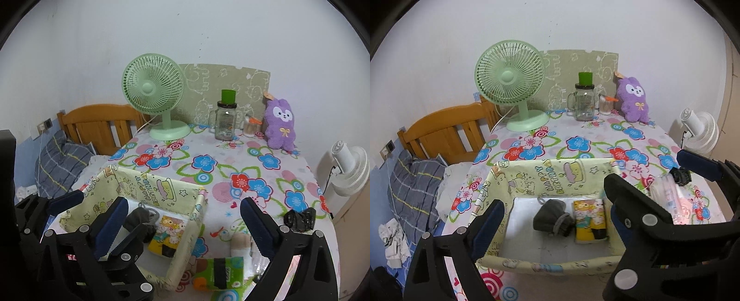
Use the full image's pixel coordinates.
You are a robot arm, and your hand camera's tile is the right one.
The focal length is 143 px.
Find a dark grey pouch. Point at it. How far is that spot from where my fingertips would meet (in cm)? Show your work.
Where the fingertips would meet: at (556, 199), depth ≈ 13.1 cm
Dark grey pouch: at (552, 217), depth ≈ 20.0 cm
Ahead = object depth − fingertip depth = 20.0 − 13.1 = 6.9 cm
Right of the fingertips ≈ -0.6 cm
Down from the fingertips ≈ 4.8 cm
Straight-line distance = √(ahead² + right² + down²) = √(6.9² + (-0.6)² + 4.8²) = 8.4 cm
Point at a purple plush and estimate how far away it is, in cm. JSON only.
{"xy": [634, 99], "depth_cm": 47.9}
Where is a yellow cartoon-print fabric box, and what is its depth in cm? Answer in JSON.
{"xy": [545, 178], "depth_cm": 23.0}
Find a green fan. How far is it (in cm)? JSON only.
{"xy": [511, 78], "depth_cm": 33.4}
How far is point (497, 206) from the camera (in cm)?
9.8
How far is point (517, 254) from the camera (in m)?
0.19
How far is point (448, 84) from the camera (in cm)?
48.1
